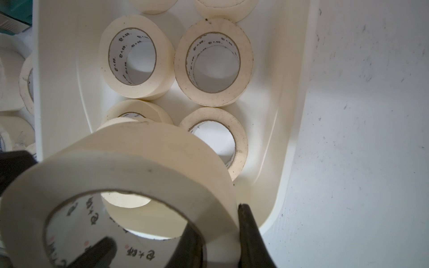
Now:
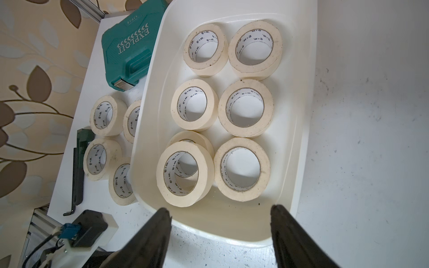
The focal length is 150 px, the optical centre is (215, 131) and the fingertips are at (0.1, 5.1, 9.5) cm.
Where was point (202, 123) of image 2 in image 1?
[152, 87]
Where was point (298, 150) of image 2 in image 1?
[289, 124]
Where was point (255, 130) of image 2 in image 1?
[229, 97]
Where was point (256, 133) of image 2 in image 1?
[230, 101]
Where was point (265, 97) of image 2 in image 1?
[242, 49]
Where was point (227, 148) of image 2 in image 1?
[191, 123]
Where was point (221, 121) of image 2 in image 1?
[180, 84]
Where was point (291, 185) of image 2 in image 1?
[275, 166]
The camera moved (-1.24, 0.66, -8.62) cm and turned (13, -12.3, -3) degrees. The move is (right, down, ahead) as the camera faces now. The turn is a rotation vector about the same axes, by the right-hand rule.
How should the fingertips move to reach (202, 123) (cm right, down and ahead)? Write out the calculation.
Same point in image 1: (152, 87)
Lens distortion: small
Without the rotation = (152, 87) rotated by (-13, 12.3, 3) degrees = (190, 122)
Shift in x = 190 - 202 = -12 px
Pixels from centre = 190 - 215 = -25 px
Depth = (focal length * move right - pixels from centre * move ahead) / shift = (150 * (-1.24) - (-25) * (-8.62)) / (-12) = (-186 - 215.5) / (-12) = -401.5 / (-12) = 33.5 cm
Right of the camera = (x - centre x) * depth / focal length = (202 - 215) * 33.5 / 150 = -2.9 cm
Down from the camera = (y - centre y) * depth / focal length = (123 - 131) * 33.5 / 150 = -1.8 cm
From the fingertips = (right, down, depth) - fingertips = (-2.9, -1.8, 33.5) - (0.1, 5.1, 9.5) = (-3.0, -6.9, 24.0) cm
Between the fingers? no
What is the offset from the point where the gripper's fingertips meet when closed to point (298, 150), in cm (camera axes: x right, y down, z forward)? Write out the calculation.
Same point in image 1: (289, 124)
Lens distortion: small
Without the rotation = (289, 124) rotated by (-13, 12.3, 3) degrees = (336, 166)
Shift in x = 336 - 298 = 38 px
Pixels from centre = 336 - 215 = 121 px
Depth = (focal length * move right - pixels from centre * move ahead) / shift = (150 * (-1.24) - 121 * (-8.62)) / 38 = (-186 - (-1043.02)) / 38 = 857.02 / 38 = 22.6 cm
Right of the camera: about 12.5 cm
Down from the camera: about 2.7 cm
From the fingertips = (right, down, depth) - fingertips = (12.5, 2.7, 22.6) - (0.1, 5.1, 9.5) = (12.4, -2.4, 13.1) cm
Between the fingers? no
